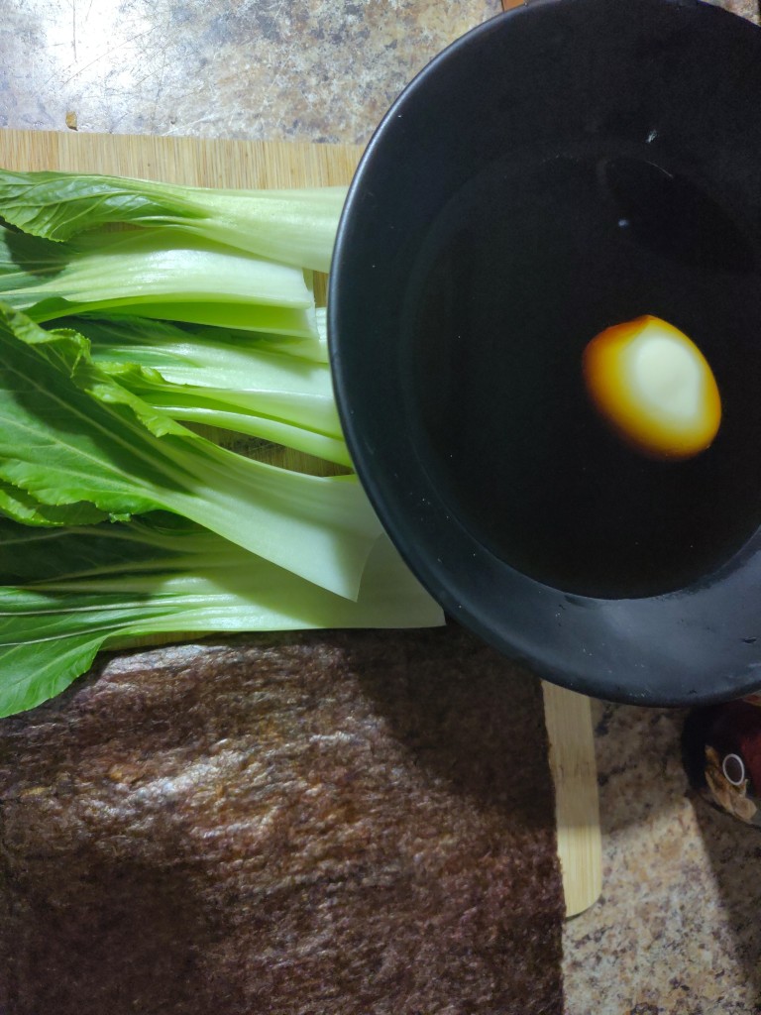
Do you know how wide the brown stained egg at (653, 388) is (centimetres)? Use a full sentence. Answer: The true width of the brown stained egg at (653, 388) is 3.8cm.
